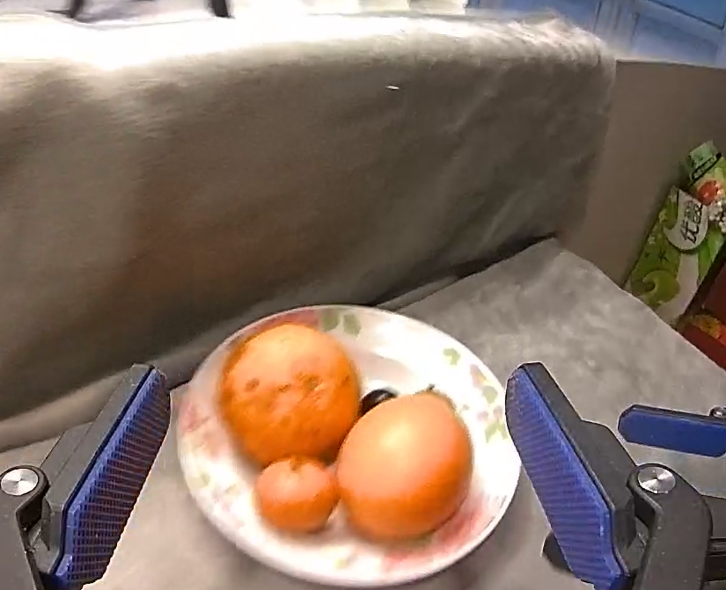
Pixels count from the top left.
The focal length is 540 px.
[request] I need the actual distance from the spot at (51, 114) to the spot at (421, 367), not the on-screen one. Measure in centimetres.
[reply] I'd say 24.7 cm.
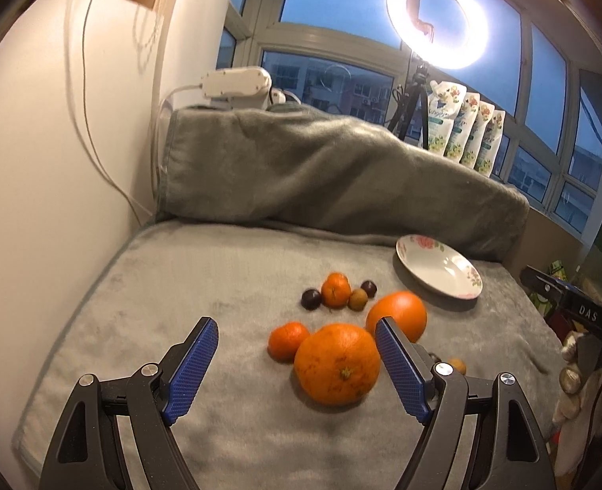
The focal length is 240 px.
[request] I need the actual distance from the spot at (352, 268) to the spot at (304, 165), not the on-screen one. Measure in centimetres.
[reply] I'd say 17.5 cm.
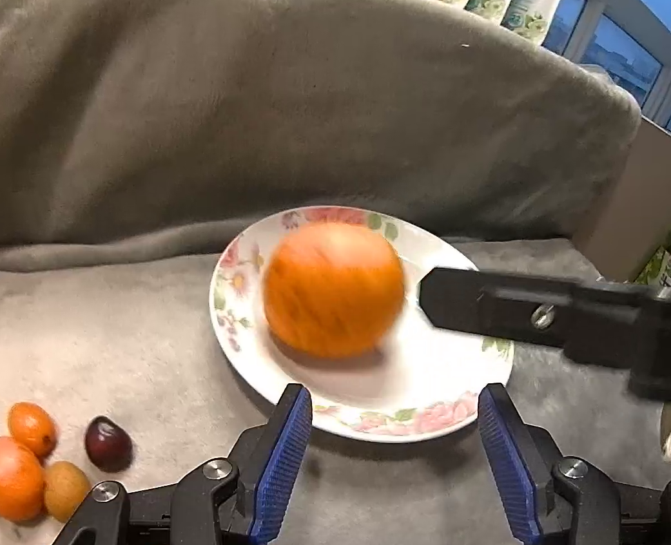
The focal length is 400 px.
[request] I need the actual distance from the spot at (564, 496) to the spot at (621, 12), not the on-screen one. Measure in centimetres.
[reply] I'd say 167.1 cm.
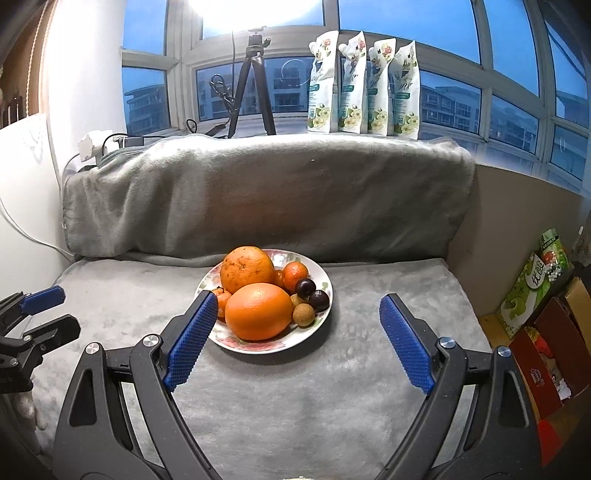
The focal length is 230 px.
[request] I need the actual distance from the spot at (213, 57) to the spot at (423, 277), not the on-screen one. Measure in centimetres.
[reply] I'd say 114.0 cm.
